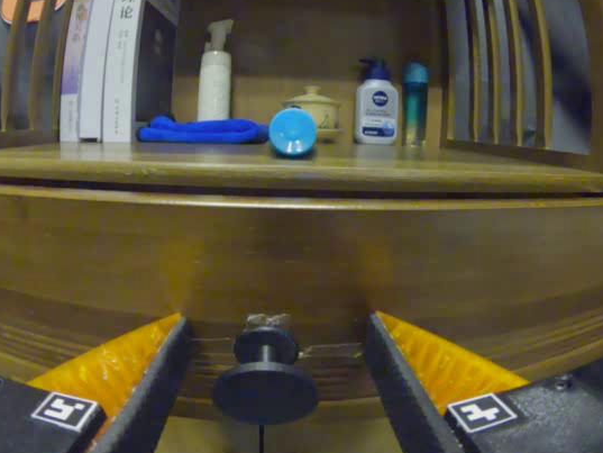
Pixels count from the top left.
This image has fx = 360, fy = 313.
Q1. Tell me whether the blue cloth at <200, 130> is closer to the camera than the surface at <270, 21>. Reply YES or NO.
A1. YES.

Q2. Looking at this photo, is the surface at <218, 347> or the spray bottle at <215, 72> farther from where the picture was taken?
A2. The spray bottle at <215, 72>.

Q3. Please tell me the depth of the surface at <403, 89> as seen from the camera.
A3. 0.480 metres.

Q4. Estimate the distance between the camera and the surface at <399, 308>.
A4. 0.157 metres.

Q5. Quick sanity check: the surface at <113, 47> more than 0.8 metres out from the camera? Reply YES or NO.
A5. NO.

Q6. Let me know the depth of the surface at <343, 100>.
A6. 0.486 metres.

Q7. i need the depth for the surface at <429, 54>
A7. 0.468 metres.

